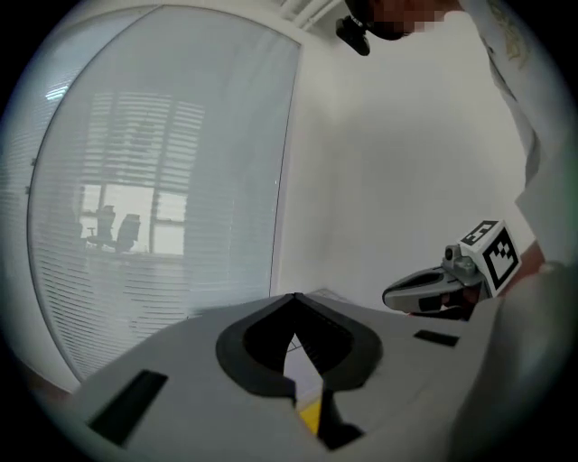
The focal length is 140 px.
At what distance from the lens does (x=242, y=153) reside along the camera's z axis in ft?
1.349

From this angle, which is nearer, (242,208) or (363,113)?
(242,208)

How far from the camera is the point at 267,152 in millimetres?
458

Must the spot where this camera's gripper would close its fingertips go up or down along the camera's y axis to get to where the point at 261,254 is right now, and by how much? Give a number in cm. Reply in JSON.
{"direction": "down", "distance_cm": 3.9}

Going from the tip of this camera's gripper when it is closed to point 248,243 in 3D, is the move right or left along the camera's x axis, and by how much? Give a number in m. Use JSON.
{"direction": "left", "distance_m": 0.151}

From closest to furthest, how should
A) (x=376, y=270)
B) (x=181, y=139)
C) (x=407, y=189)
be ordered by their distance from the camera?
1. (x=181, y=139)
2. (x=407, y=189)
3. (x=376, y=270)

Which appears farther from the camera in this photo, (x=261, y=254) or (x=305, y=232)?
(x=305, y=232)

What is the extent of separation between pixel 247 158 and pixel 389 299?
1.677 ft

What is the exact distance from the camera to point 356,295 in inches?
19.54

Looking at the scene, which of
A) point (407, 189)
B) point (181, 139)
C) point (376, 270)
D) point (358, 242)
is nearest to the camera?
point (181, 139)

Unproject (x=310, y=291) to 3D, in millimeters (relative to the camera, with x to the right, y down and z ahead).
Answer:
(89, 287, 594)

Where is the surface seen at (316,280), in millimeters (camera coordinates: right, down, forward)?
(120, 241, 612)

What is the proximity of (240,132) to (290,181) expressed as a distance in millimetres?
256

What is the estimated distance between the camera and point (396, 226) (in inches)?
15.69

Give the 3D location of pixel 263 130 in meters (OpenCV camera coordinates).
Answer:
(-0.103, -0.370, 0.439)

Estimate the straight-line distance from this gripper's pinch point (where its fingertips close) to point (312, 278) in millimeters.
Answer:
521

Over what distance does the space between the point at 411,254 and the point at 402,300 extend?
343 mm

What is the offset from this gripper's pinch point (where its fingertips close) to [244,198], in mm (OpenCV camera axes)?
(-162, -156, 321)

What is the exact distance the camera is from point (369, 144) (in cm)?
48.5

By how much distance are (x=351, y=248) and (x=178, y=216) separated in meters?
0.631

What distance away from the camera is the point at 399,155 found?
38.6cm

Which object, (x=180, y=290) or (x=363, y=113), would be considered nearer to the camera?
(x=180, y=290)

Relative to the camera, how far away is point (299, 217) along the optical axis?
541 mm

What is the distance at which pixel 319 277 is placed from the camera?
24.47 inches

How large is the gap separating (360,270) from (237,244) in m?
0.473

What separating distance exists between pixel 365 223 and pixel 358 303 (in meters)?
0.326

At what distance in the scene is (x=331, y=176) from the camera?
0.629 m
